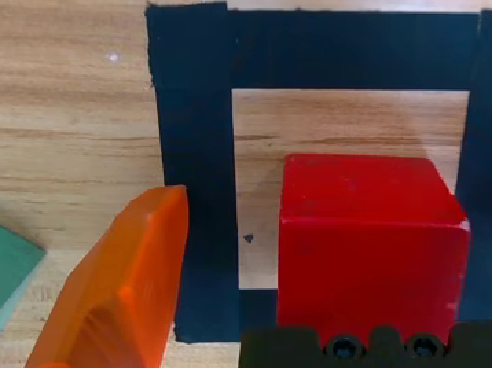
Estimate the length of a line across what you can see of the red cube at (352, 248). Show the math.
Real size ≈ 3.8 cm
Edge pixels: (279, 246), (468, 252)
Size in pixels = √((468 - 279)² + (252 - 246)²) = 189 px
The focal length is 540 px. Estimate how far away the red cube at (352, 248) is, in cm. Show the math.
Distance = focal length × real size / size in pixels = 540 × 3.8 / 189 = 10.9 cm
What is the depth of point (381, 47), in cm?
13.8
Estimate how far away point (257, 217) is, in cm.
15.6
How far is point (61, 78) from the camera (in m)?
0.139
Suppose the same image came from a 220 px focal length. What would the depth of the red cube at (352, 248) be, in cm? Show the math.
Distance = focal length × real size / size in pixels = 220 × 3.8 / 189 = 4.4 cm
